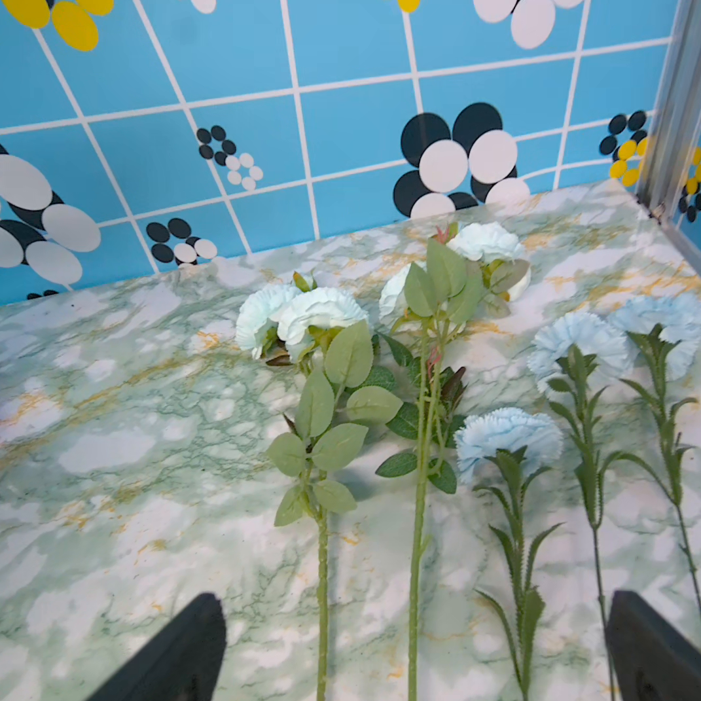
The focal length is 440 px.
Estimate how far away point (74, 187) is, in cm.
46.9
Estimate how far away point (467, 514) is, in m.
0.304
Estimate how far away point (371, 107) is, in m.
0.452
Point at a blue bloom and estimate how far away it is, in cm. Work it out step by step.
Location: (508, 429)
Edges: (457, 452), (562, 432)
Apparent span = sqrt((562 - 457)^2 + (452 - 432)^2) = 107 px
Physical span ≈ 6.8 cm
Depth = focal length * physical span / apparent span = 440 * 6.8 / 107 = 28.0 cm
